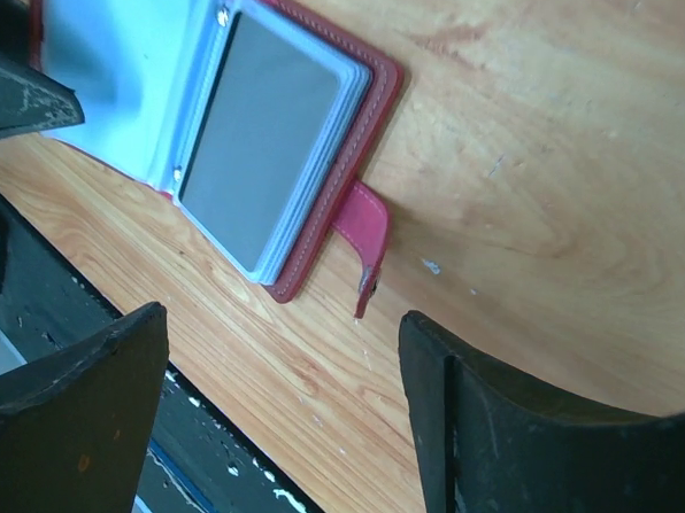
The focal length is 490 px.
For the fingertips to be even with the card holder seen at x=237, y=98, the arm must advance 83 millimetres.
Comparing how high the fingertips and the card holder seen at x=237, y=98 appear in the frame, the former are lower.
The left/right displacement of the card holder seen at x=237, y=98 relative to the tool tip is 19 millimetres to the left.
